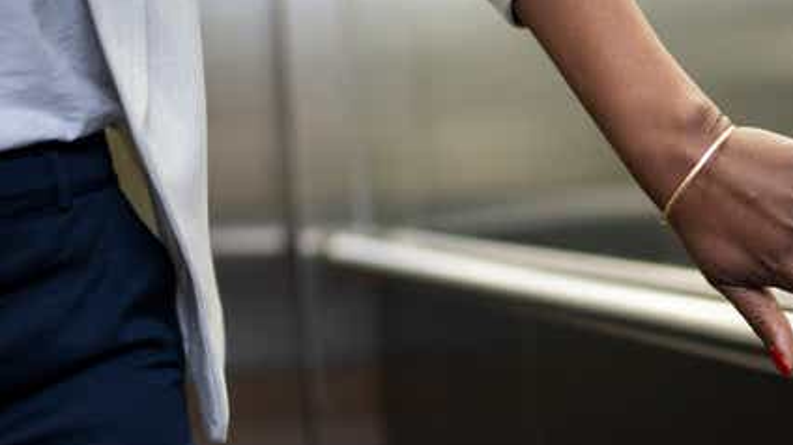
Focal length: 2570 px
Question: Need depth of the gold bracelet from the camera. Use feet. Round it. Answer in JSON.
Answer: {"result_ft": 4}

